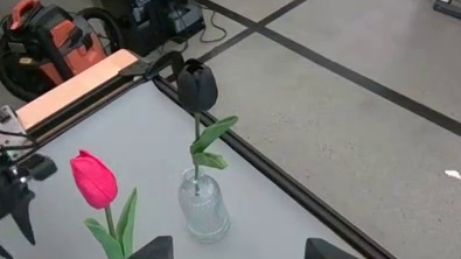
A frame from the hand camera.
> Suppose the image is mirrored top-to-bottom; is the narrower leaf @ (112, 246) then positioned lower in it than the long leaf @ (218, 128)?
No.
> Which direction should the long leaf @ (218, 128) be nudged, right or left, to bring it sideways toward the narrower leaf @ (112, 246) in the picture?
Left.
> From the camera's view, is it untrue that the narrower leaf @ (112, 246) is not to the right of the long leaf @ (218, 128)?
No.
